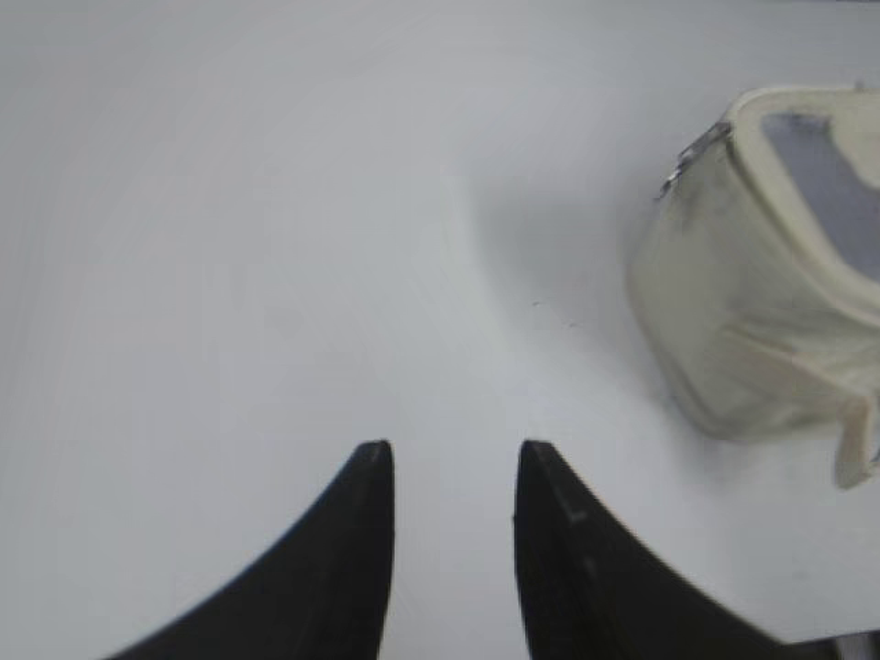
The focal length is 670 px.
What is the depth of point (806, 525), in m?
0.379
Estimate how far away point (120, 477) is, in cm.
35.1
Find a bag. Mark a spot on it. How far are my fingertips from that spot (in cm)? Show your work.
Where the fingertips would meet: at (452, 485), depth ≈ 12.0 cm
Bag: at (756, 268), depth ≈ 32.2 cm
Ahead = object depth − fingertip depth = 32.2 − 12.0 = 20.2 cm
Right of the fingertips ≈ 14.8 cm
Down from the fingertips ≈ -5.0 cm
Total distance = √(ahead² + right² + down²) = √(20.2² + 14.8² + (-5.0)²) = 25.5 cm
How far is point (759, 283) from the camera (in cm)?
32.3
